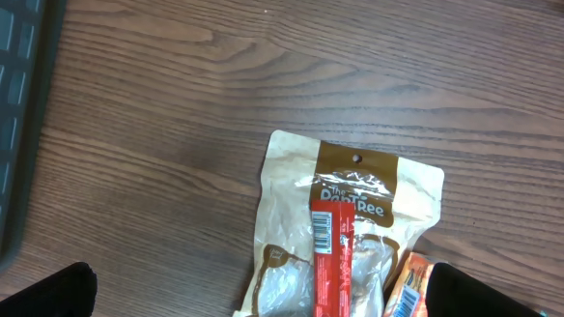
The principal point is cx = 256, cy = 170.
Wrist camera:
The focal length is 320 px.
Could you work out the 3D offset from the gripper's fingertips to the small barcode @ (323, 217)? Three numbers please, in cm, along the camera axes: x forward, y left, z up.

(15.3, -5.4, -0.4)

